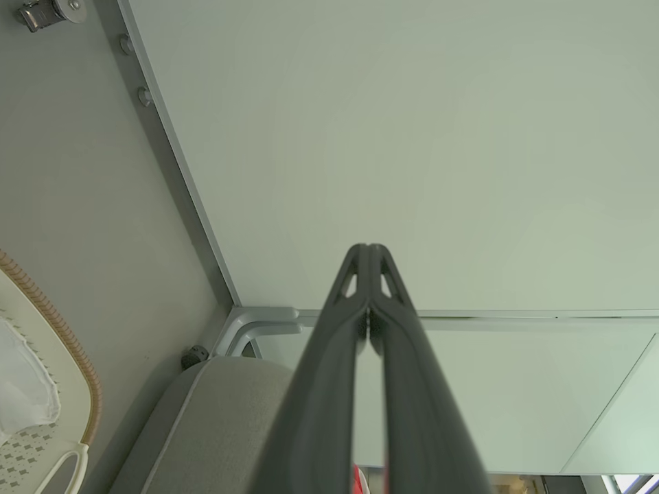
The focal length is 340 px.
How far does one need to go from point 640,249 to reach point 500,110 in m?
0.453

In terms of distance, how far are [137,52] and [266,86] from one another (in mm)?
230

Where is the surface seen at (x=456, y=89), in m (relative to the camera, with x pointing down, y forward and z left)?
(-0.263, 0.533, -0.213)

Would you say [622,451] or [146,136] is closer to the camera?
[146,136]

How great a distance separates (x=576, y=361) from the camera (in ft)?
2.824

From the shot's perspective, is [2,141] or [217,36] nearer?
[2,141]

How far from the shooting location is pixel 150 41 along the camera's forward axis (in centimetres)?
57.2

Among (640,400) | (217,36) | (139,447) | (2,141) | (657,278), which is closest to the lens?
(2,141)

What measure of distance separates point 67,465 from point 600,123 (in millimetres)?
886

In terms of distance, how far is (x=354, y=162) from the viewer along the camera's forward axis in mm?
648

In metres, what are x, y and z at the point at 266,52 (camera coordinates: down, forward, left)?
(-0.324, 0.554, 0.103)

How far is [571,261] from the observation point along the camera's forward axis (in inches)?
27.28

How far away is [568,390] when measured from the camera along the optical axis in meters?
0.945

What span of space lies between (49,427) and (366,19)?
690 mm

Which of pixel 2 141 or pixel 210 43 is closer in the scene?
pixel 2 141

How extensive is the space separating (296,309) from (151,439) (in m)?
0.426

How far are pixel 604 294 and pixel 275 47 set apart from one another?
0.885m

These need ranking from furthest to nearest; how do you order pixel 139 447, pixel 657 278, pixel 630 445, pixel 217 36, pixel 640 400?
pixel 630 445, pixel 640 400, pixel 657 278, pixel 139 447, pixel 217 36

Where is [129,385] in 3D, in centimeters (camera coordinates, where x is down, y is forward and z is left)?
(26.6, 67.2, 38.0)

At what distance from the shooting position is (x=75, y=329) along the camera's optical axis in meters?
0.560

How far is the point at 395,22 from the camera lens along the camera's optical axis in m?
0.494

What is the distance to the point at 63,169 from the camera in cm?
53.6

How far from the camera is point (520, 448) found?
120.1cm
